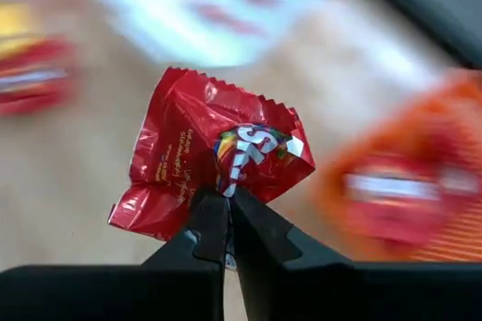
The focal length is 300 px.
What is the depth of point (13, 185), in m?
0.240
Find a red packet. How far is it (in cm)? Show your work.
Position in the image: (221, 141)
Endpoints: (137, 142), (282, 193)
Size in pixels = sqrt((282 - 137)^2 + (193 - 142)^2) = 154 px
Real size ≈ 6.0 cm
Distance = focal length * real size / size in pixels = 300 * 6.0 / 154 = 11.7 cm
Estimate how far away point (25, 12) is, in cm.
28.7
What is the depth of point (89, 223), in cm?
23.5
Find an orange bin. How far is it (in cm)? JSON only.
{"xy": [463, 102], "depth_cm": 22.3}
